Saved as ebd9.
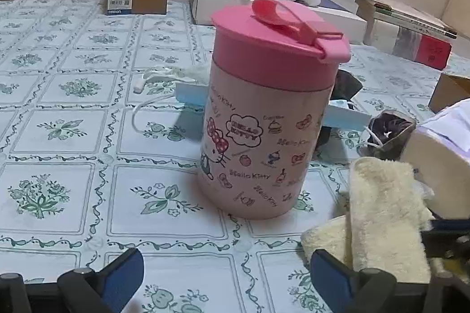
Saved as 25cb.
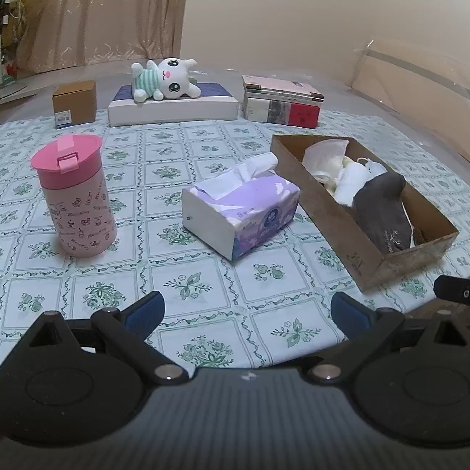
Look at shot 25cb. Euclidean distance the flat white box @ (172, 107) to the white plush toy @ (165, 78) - 84 millimeters.
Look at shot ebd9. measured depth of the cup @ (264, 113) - 199 millimeters.
